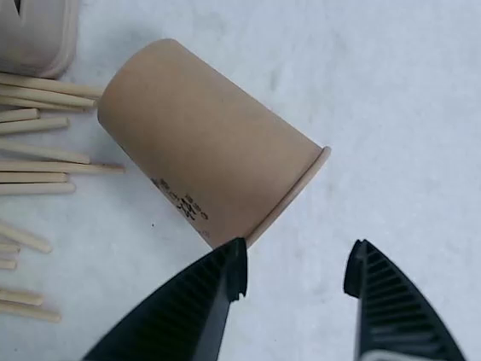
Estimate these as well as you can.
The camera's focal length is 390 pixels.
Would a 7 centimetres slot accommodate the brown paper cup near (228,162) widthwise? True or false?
true

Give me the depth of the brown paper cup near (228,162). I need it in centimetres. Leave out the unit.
15

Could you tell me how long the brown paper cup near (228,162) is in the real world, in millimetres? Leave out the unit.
86

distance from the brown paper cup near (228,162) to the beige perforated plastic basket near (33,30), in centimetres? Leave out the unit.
11

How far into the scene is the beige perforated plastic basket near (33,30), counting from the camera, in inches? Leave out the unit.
7

